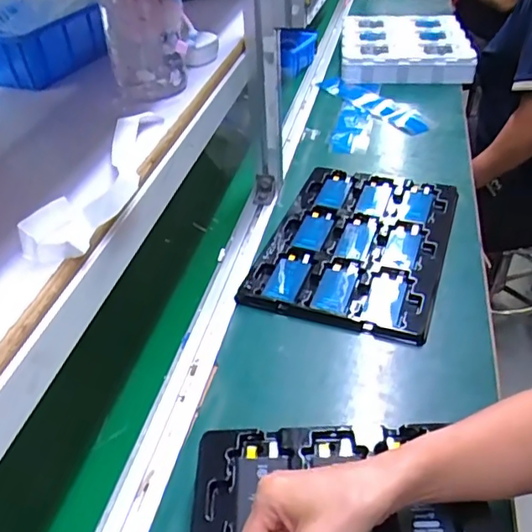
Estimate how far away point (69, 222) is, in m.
0.45
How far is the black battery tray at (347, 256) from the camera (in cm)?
77.0
